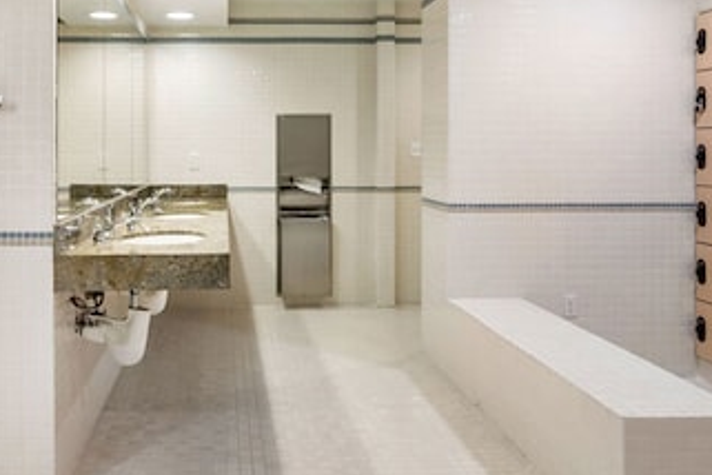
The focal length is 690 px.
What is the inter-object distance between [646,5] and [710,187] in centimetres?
110

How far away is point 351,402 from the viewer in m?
3.78

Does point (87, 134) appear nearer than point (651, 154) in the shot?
Yes

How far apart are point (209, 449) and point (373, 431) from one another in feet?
2.55

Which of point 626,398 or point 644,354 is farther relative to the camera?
point 644,354

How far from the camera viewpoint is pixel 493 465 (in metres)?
3.17

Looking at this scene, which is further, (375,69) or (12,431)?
(375,69)

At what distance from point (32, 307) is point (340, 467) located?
1.41 metres

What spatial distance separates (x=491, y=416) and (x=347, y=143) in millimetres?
2922

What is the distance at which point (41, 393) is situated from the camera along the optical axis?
98.5 inches

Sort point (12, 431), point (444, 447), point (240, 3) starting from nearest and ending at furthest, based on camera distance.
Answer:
point (12, 431)
point (444, 447)
point (240, 3)

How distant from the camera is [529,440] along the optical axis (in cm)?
321

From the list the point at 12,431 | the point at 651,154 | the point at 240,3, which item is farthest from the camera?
the point at 240,3

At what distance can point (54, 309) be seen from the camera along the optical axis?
97.8 inches

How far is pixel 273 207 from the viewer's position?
19.2ft

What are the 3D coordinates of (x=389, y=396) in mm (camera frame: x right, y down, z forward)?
(145, 826, 3920)

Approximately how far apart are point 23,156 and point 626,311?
3.50 meters

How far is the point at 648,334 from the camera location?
4.49m

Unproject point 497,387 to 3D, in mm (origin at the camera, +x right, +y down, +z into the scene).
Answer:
(629, 679, 3530)

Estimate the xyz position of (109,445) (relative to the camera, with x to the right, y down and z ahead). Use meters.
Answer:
(-1.10, 0.92, 3.07)

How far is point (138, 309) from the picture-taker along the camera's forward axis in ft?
9.88

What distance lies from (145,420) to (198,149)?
2.83 metres

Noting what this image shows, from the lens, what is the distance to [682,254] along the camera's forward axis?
4.47m
